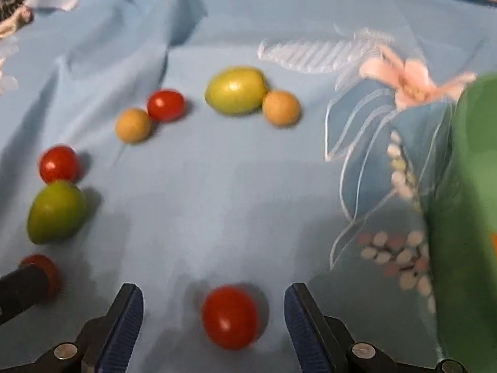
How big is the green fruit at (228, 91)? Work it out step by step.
True size ≈ 4.4 cm
Endpoints: (205, 91), (267, 91)
Size in the image = 267 - 205 = 62 px
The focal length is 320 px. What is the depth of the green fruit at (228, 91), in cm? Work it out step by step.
Distance = focal length · true size / size in the image = 320 · 4.4 / 62 = 22.7 cm
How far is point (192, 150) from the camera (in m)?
0.216
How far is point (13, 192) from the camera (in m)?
0.213
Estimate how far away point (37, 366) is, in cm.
6.5
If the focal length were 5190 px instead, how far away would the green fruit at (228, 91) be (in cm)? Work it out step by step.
Distance = focal length · true size / size in the image = 5190 · 4.4 / 62 = 368.3 cm
